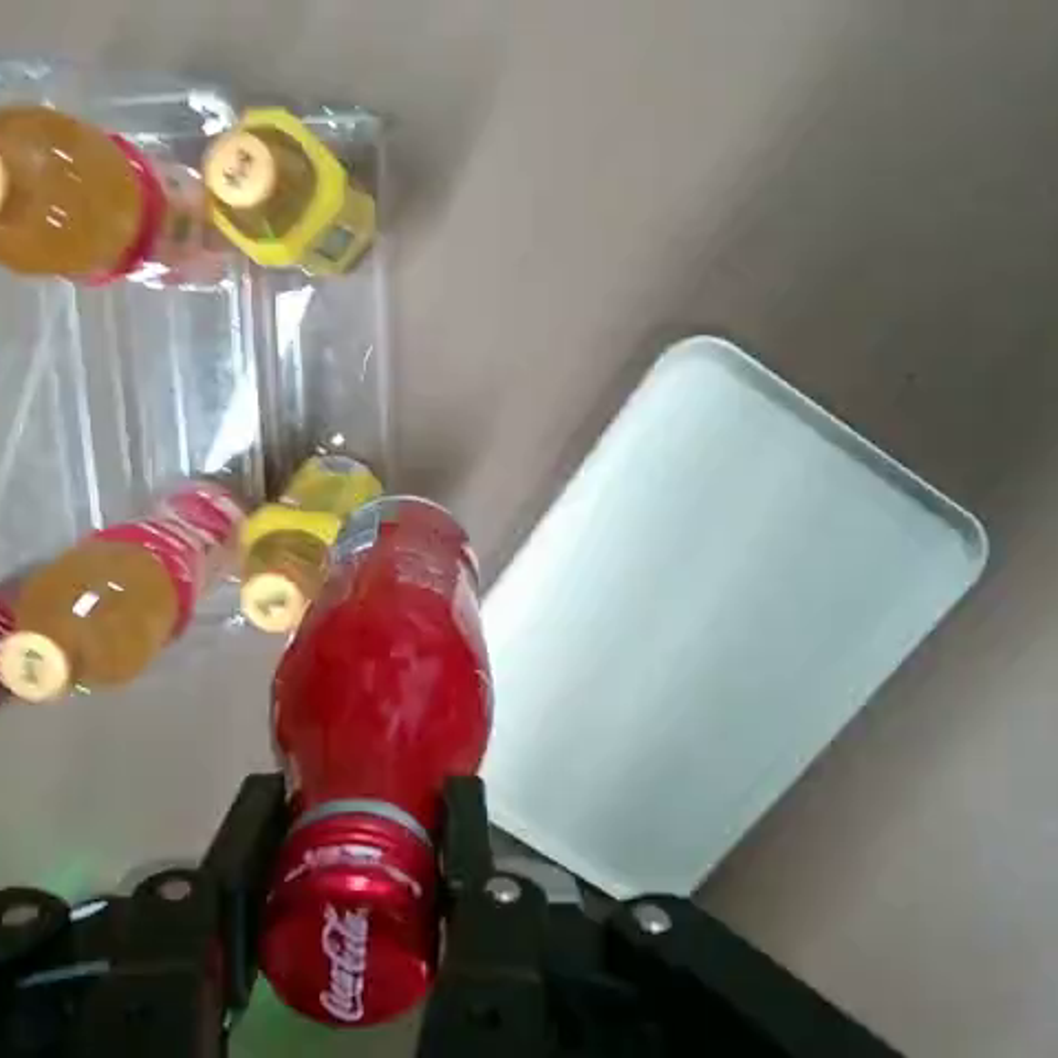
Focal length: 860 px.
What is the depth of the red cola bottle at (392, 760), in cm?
16.9
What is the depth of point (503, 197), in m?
0.548
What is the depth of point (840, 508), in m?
0.581
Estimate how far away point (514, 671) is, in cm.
63.0
